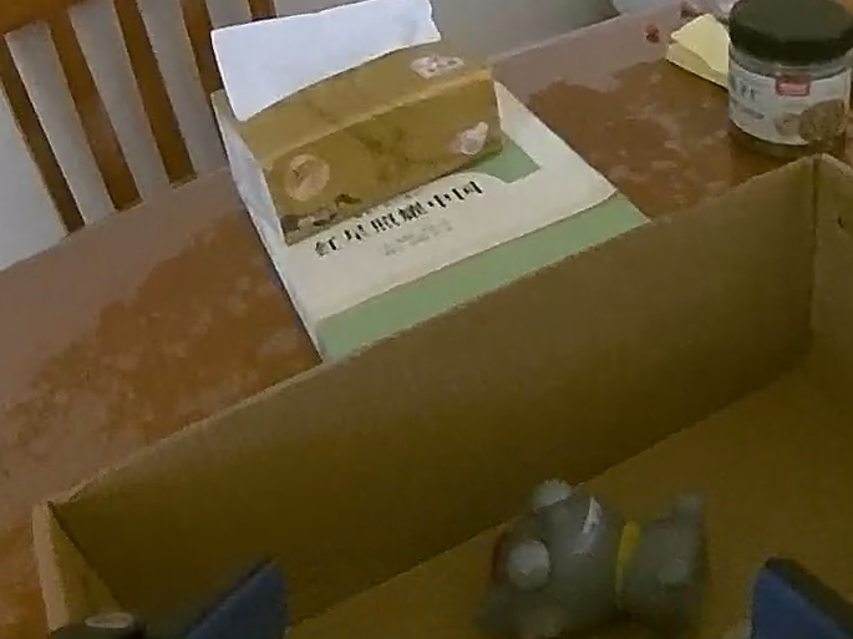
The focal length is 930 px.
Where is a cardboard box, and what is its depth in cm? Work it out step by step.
Position in the image: (407, 118)
Edge pixels: (262, 180), (491, 81)
Size in the image = sqrt((491 - 262)**2 + (180 - 81)**2) = 249 px
Real size ~ 12.6 cm
Distance = focal length * real size / size in the image = 930 * 12.6 / 249 = 47.1 cm
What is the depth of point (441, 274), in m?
0.427
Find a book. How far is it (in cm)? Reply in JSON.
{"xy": [450, 242], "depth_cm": 44.4}
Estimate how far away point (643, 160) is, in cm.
51.5
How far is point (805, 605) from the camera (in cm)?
11.8
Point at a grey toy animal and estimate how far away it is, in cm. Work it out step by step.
Position in the image: (574, 568)
Edge pixels: (494, 557), (706, 579)
Size in the image = sqrt((706 - 494)**2 + (579 - 557)**2) = 213 px
Real size ~ 6.7 cm
Distance = focal length * real size / size in the image = 930 * 6.7 / 213 = 29.3 cm
